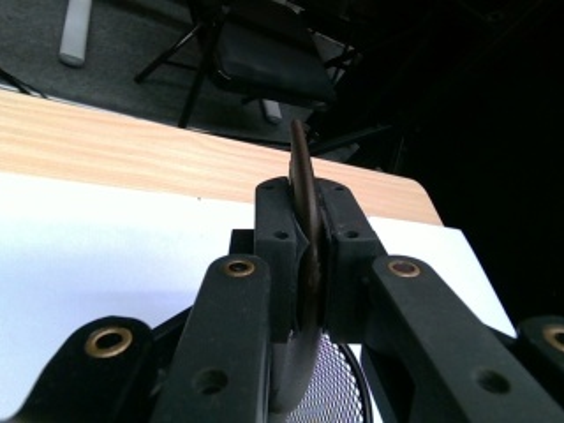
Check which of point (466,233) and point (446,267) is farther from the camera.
point (466,233)
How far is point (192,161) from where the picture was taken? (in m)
0.376m
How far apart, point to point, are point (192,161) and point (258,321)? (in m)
0.332m
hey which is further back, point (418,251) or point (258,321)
point (418,251)
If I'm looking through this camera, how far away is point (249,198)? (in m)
0.390m
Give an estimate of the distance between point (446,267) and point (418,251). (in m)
0.047m
